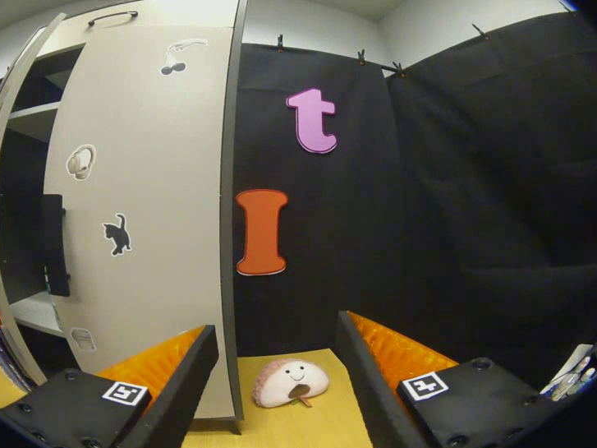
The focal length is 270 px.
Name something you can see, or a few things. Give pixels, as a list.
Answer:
- cabinet [22,179]

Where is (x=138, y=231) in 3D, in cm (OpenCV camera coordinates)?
(-21.5, 1.4, 30.7)

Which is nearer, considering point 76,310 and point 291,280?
point 76,310

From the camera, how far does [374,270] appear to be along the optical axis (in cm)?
103.3

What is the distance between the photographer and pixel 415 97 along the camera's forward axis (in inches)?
40.45

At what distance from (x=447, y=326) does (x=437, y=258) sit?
0.33 m

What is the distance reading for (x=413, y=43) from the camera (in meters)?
1.48

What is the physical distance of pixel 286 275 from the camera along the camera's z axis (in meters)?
0.94

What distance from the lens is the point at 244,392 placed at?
0.66 meters

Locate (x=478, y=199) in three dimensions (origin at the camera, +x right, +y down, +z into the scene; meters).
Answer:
(0.673, -0.091, 0.808)

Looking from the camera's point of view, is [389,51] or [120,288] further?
[389,51]

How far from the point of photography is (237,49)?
36.5 cm

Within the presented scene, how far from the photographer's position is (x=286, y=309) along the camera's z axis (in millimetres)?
939

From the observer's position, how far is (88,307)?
27.5cm

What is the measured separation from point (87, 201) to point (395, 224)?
1.05m

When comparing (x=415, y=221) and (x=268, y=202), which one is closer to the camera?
(x=268, y=202)

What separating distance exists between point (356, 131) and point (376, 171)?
208 mm

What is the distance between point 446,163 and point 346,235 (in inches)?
20.95
